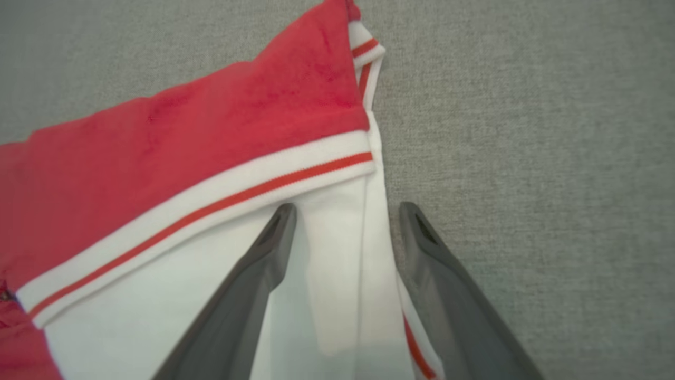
**Question:** Give me the range from the camera to the surface at column 577, row 139. (Unit: m)
**Answer:** 0.096 meters.

**Question:** Give me the range from the camera to the surface at column 281, row 154. (Unit: m)
**Answer:** 0.096 meters.

**Question:** Give me the range from the camera to the surface at column 357, row 306. (Unit: m)
**Answer:** 0.096 meters.

**Question:** Give me the range from the camera to the surface at column 476, row 276. (Unit: m)
**Answer:** 0.094 meters.

**Question:** Give me the range from the camera to the surface at column 424, row 273. (Unit: m)
**Answer:** 0.077 meters.

**Question:** Give me the range from the camera to the surface at column 172, row 243. (Unit: m)
**Answer:** 0.104 meters.

